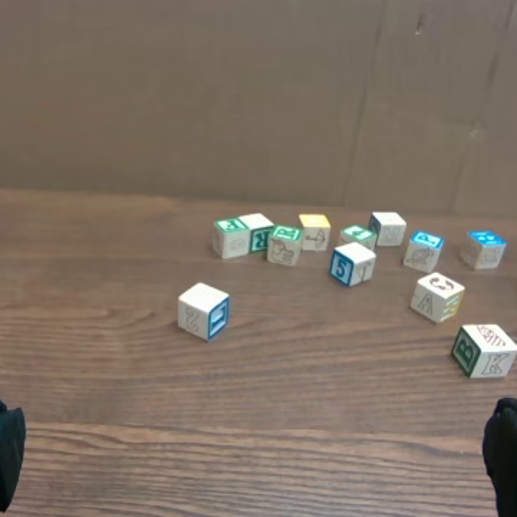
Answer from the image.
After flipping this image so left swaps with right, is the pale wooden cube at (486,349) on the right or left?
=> Left.
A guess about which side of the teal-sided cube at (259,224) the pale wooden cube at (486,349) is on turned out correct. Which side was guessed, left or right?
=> Right.
